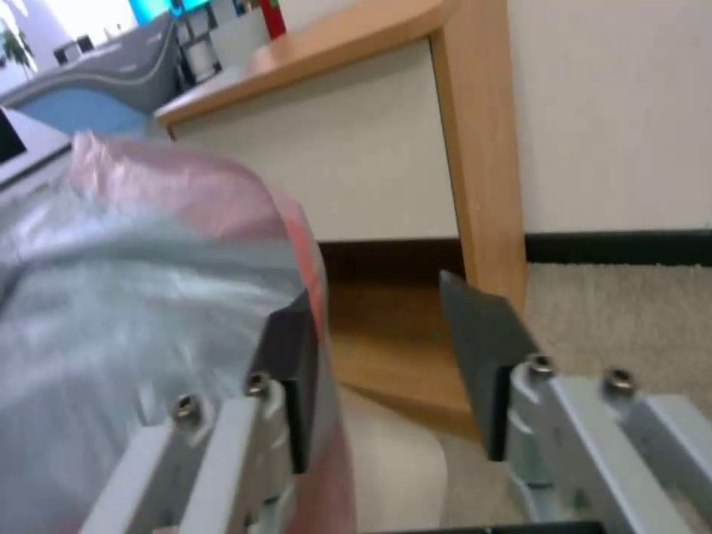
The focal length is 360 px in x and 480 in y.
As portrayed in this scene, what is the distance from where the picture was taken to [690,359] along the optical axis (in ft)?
1.77

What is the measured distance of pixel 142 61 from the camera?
4.97 meters

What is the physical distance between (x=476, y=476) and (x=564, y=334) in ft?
0.89

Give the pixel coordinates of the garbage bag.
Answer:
[147, 297]

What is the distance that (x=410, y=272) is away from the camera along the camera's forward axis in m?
0.74

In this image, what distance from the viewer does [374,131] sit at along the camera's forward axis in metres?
0.38

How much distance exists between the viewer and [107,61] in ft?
15.80

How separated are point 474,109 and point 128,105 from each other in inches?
233.92

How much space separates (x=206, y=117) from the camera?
1.511 ft

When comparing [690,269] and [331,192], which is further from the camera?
[690,269]

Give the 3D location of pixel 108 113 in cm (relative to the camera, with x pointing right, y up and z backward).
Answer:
(-342.1, 161.6, -497.9)

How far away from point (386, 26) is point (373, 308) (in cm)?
46.0

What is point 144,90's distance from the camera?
5.05m

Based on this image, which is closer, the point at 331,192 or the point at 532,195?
the point at 331,192

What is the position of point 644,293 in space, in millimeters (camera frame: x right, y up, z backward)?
(514, -33, -640)

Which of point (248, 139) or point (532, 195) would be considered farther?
point (532, 195)

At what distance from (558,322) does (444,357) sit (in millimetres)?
249

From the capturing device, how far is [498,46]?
19.67 inches
